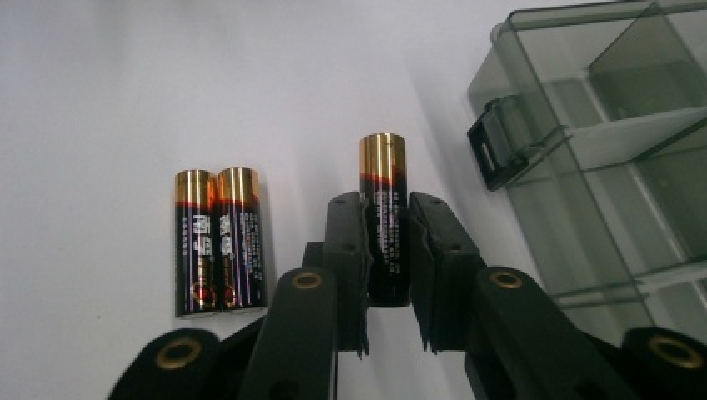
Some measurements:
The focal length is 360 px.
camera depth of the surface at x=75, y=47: 154mm.
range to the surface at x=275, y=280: 129mm.
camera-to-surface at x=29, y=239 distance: 125mm.
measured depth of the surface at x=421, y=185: 147mm.
